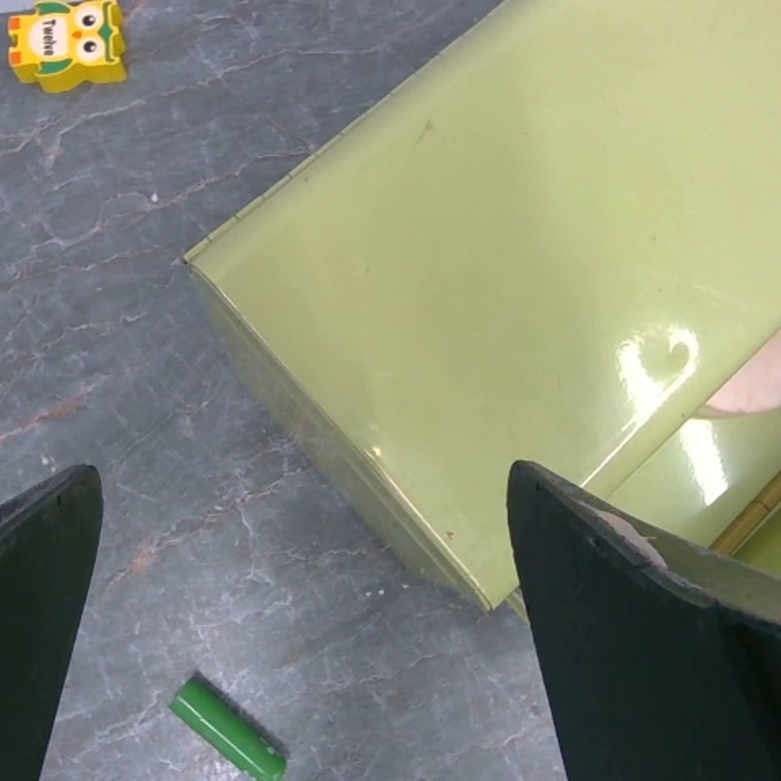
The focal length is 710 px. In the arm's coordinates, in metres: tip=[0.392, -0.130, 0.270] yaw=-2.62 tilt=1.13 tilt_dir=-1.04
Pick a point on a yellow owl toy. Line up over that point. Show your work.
Yellow owl toy: at (67, 47)
Where the gripper would land: (314, 535)
Gap right in the image ≈ -0.151 m
Gap up in the image ≈ 0.299 m
Image right, in the arm's axes = (cos(yaw), sin(yaw)) = (cos(-2.62), sin(-2.62)) = (-0.867, -0.498)
Image up, in the arm's axes = (-sin(yaw), cos(yaw)) = (0.498, -0.867)
Move = gap right · image right + gap up · image up = -0.151 · (-0.867, -0.498) + 0.299 · (0.498, -0.867) = (0.280, -0.184) m
Goal = tip + move = (0.392, -0.130) + (0.280, -0.184) = (0.672, -0.314) m
Length of the move = √(0.280² + (-0.184)²) = 0.335 m
Lined up before the move (within 0.02 m)? 0.335 ≥ 0.02, so no
